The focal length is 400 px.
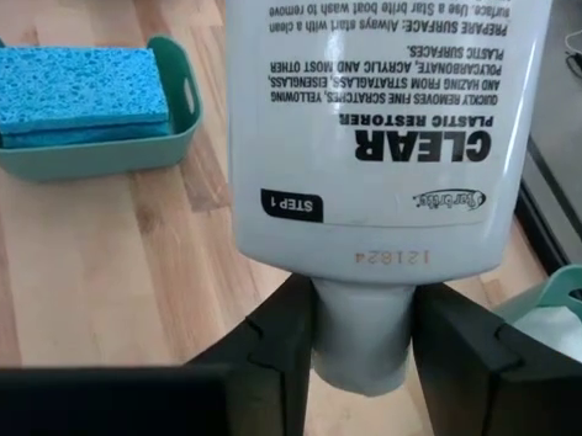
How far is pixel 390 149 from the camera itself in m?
0.071

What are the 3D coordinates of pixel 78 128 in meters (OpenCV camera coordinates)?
(-0.146, -0.062, 0.290)

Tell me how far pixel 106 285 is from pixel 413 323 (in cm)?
27.5

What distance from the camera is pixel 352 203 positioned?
0.246 feet

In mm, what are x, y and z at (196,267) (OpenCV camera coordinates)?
(-76, 41, 334)

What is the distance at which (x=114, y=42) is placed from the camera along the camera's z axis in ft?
1.319

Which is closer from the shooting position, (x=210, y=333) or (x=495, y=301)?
(x=210, y=333)

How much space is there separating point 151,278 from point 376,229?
10.96 inches

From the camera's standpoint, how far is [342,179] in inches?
2.93

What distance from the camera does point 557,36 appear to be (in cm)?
250.0

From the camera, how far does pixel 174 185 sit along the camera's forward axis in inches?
14.09

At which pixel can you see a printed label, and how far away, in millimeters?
(369, 120), 71 millimeters

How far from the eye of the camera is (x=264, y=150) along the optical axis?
0.263 feet

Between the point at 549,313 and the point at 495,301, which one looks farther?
the point at 495,301

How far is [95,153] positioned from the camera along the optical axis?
0.987ft

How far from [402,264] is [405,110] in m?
0.029

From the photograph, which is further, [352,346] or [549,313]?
[549,313]

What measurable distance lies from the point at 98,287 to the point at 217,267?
88 millimetres
